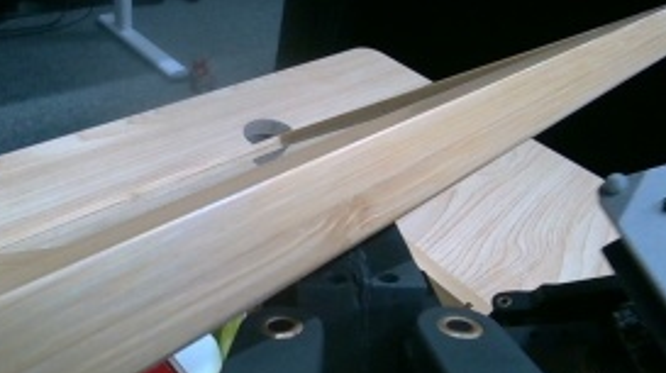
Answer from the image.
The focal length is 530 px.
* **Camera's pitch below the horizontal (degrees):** 37
